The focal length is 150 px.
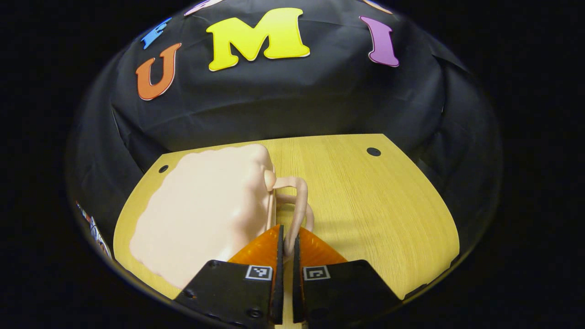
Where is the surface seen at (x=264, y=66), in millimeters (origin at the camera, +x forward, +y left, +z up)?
(350, 85, 360)

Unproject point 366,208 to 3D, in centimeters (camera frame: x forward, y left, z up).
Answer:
(28.8, -17.0, -11.0)

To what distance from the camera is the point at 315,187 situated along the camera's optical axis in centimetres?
35.8

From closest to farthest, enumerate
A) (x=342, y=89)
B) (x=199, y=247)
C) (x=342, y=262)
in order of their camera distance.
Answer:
(x=342, y=262) < (x=199, y=247) < (x=342, y=89)

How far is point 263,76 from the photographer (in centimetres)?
37.4

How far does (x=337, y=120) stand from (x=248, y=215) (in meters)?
0.497

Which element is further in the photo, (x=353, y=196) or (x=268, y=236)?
(x=353, y=196)

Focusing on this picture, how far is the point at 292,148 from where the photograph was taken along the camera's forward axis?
50.8 cm

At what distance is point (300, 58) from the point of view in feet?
1.098

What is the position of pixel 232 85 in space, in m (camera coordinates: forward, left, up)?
(0.386, 0.197, 0.305)

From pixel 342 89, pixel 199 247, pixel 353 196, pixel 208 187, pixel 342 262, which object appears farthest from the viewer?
pixel 342 89

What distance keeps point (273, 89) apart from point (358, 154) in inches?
14.54

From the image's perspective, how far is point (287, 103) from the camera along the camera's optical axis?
17.56 inches

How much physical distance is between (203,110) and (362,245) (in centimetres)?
66.1

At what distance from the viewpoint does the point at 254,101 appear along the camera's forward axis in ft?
1.421

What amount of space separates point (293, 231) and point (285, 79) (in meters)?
0.465

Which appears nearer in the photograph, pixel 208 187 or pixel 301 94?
pixel 208 187

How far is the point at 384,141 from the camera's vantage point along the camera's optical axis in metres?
0.503

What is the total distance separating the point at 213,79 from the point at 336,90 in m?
0.427

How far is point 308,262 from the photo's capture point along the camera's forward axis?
3.05 inches

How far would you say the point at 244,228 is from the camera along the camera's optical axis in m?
0.117

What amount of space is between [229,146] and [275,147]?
0.637ft
